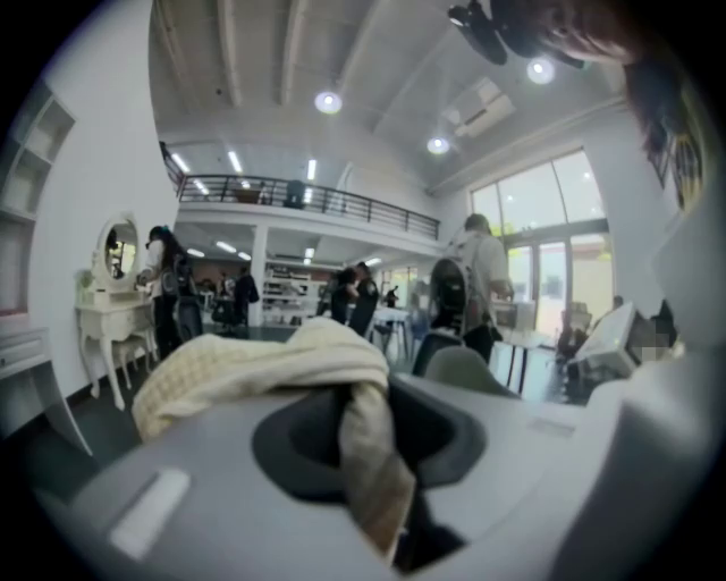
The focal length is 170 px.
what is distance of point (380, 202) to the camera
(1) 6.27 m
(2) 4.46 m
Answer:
(2) 4.46 m
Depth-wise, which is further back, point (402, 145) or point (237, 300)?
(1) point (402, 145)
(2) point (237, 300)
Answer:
(1) point (402, 145)
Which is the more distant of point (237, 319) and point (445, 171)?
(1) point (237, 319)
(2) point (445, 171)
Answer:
(2) point (445, 171)
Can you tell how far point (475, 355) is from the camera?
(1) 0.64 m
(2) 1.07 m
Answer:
(1) 0.64 m
